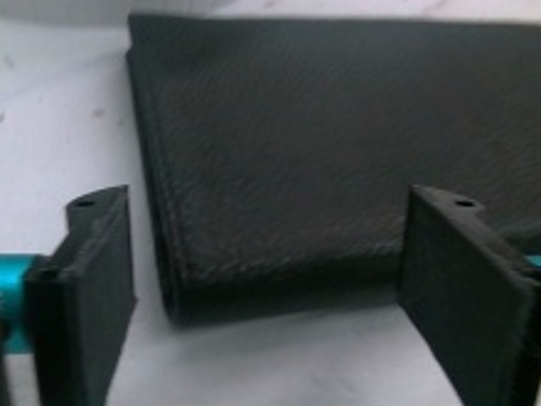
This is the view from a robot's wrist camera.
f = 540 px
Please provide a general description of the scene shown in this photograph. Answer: A flat, dark, leather-like item resembling a wallet rests on a pale surface with a few small marks. Two black gripper jaws extend into the view from the left and right sides, with teal parts visible at the edges.
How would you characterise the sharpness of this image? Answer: The image is somewhat soft and lacks fine detail.
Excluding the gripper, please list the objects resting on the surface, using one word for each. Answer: Wallet
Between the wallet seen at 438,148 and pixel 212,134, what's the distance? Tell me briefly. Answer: Somewhere around 63 millimeters.
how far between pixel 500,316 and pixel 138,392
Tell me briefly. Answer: Looks like 73 millimeters.
